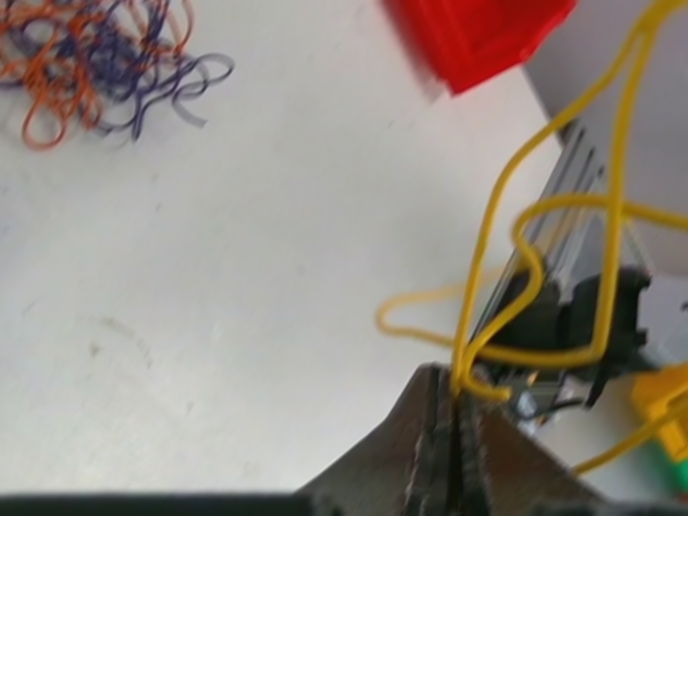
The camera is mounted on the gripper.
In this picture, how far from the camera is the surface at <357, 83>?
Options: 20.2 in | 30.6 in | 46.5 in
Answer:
20.2 in
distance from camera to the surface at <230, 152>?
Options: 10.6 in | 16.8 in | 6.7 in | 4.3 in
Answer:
16.8 in
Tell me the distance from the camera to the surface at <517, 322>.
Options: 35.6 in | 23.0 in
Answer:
23.0 in
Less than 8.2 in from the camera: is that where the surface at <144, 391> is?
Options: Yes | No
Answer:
No
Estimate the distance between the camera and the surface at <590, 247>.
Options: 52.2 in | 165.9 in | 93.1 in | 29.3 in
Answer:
29.3 in
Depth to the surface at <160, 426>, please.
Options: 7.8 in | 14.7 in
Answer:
14.7 in
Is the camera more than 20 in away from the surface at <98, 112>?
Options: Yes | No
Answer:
No
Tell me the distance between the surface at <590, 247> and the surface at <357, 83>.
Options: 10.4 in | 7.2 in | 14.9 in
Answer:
14.9 in
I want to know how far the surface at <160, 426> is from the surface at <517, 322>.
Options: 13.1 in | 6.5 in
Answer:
13.1 in
